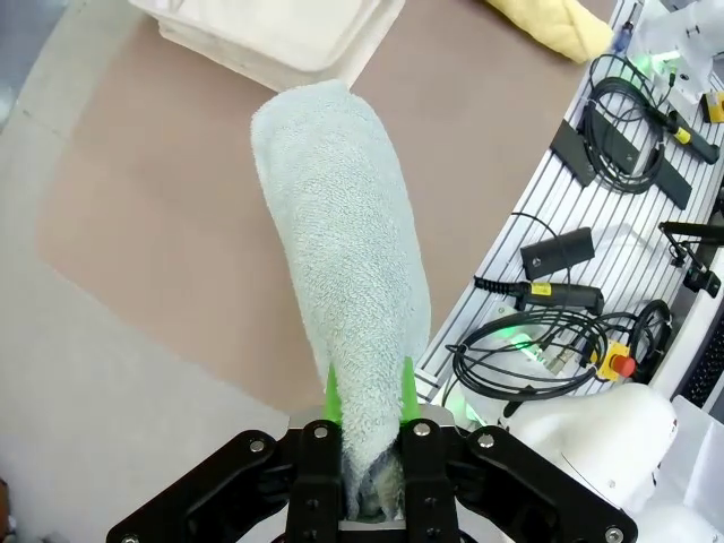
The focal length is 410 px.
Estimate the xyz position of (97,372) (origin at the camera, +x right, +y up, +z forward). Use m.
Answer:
(-1.096, -0.401, 1.432)

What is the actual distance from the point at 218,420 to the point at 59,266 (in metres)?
1.178

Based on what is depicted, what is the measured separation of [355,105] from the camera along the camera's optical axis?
0.631 ft

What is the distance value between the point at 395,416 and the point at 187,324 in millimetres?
477

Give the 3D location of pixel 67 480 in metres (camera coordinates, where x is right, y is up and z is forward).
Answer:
(-1.501, -1.042, 1.517)

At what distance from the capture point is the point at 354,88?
0.487 metres

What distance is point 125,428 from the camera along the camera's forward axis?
1.484 m

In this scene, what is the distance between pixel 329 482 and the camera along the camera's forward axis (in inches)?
3.57

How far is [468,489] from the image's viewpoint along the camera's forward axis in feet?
0.340

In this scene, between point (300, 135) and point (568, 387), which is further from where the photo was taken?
point (568, 387)

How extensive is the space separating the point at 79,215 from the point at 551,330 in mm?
794

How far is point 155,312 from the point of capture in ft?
1.709

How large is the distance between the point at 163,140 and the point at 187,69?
102 millimetres

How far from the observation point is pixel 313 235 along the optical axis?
0.159m

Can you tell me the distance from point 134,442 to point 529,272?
1.695 meters

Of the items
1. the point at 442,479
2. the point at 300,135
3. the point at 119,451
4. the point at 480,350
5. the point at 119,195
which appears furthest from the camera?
the point at 119,451

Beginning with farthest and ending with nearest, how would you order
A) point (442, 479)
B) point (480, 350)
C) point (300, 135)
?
point (480, 350), point (300, 135), point (442, 479)

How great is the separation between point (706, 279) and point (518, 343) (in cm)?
50.0

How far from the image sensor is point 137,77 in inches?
18.03

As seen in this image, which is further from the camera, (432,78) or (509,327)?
(509,327)

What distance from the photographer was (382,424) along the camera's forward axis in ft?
0.390

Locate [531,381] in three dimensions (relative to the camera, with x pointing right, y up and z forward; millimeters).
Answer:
(252, -155, 557)

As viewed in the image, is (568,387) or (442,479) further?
(568,387)
